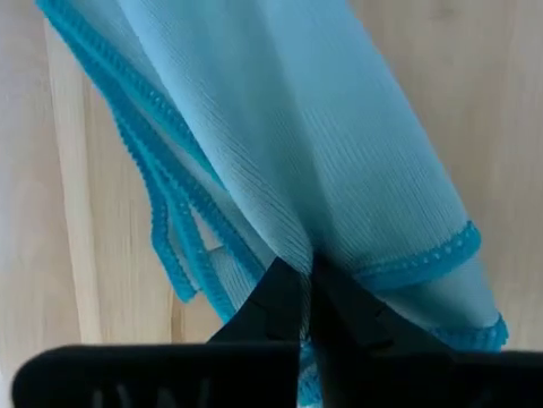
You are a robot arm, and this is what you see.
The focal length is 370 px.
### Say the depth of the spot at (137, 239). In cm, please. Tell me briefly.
The camera is separated from the spot at (137, 239) by 11.7 cm.

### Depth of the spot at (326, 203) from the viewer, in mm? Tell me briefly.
The distance from the camera to the spot at (326, 203) is 95 mm.

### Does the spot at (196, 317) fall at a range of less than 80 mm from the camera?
No

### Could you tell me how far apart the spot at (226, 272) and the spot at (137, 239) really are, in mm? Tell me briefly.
The Euclidean distance from the spot at (226, 272) to the spot at (137, 239) measures 32 mm.

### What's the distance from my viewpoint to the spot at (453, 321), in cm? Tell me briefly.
Measured from the camera, the spot at (453, 321) is 9.5 cm away.

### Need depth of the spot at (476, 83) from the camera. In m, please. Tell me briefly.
The range from the camera to the spot at (476, 83) is 0.082 m.

